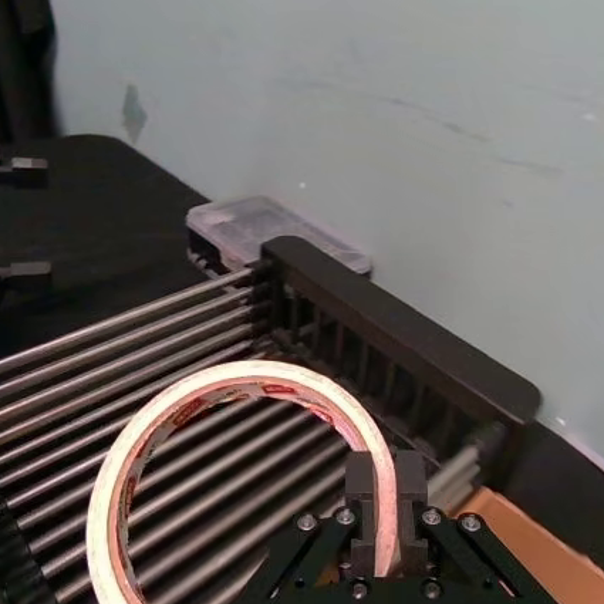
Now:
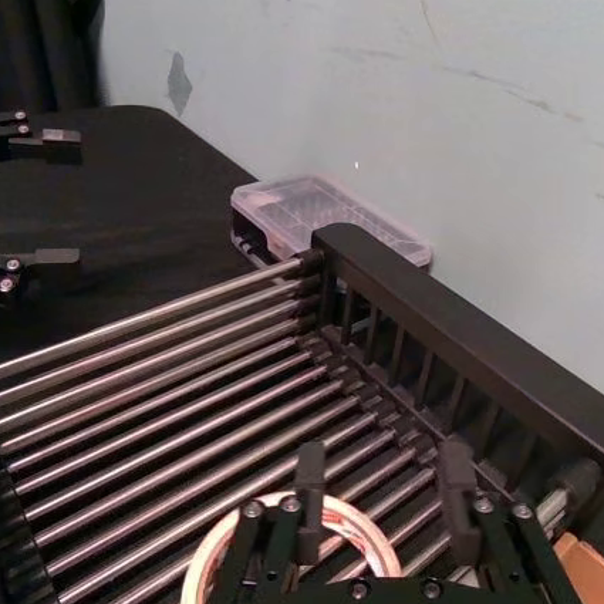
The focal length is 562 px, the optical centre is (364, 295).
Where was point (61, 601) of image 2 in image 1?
[44, 573]
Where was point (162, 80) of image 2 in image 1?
[117, 110]
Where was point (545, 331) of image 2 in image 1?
[472, 325]
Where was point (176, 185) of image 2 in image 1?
[135, 208]
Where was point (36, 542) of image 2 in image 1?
[18, 525]
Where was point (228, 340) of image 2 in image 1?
[187, 344]
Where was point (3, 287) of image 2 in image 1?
out of view
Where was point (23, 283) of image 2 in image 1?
[1, 293]
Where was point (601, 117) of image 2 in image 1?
[503, 137]
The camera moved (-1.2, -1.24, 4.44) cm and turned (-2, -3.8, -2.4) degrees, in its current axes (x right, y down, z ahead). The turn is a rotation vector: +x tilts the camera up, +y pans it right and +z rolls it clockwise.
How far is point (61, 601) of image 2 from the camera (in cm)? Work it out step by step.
Match in image 1: (44, 573)
Lens distortion: small
Without the rotation = (44, 573) rotated by (2, 3.8, 2.4) degrees = (86, 528)
Disparity in y = 528 - 601 = -73 px
Pixels from centre = 528 - 295 = 233 px
Depth = (focal length * move down - pixels from centre * move ahead) / disparity = (562 * (-1.24) - 233 * 4.44) / (-73) = (-696.88 - 1034.52) / (-73) = -1731.4 / (-73) = 23.7 cm
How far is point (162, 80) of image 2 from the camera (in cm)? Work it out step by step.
Match in image 1: (117, 110)
Lens distortion: small
Without the rotation = (117, 110) rotated by (2, 3.8, 2.4) degrees = (166, 84)
Disparity in x = 166 - 162 = 4 px, too small to triangulate
Depth by eye ~ 74.2 cm
